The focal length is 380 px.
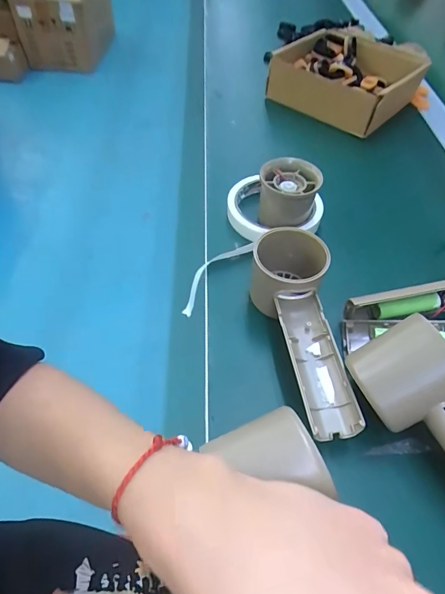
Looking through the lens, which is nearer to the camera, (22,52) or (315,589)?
(315,589)

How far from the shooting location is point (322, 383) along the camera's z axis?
0.852 ft

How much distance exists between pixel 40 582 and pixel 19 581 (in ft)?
0.057

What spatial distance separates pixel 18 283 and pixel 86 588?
1284mm

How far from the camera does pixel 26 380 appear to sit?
9.31 inches

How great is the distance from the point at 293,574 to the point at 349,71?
1.988ft

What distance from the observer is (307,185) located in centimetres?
35.8

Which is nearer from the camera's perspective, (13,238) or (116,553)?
(116,553)

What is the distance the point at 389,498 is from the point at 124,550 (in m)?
0.238

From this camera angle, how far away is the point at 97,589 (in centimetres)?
31.7

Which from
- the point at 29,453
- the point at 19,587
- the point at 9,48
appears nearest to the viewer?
the point at 29,453

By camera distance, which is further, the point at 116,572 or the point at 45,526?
the point at 45,526

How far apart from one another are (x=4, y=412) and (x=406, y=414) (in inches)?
9.80

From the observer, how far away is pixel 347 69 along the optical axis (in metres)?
0.542

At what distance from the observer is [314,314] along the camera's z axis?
28.9 cm

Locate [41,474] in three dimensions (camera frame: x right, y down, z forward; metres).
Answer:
(-0.110, 0.108, 0.234)

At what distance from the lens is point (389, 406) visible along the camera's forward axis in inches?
9.32

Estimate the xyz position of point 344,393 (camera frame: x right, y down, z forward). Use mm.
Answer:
(80, 64, 252)

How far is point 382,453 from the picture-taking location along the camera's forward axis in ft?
0.840

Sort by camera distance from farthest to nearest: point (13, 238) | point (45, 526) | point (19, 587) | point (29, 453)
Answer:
point (13, 238) > point (45, 526) > point (19, 587) > point (29, 453)

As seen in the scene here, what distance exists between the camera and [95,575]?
0.323m

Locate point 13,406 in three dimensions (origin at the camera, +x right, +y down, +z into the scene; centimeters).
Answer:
(-12.7, 6.7, 23.3)

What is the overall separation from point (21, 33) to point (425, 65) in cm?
154.6
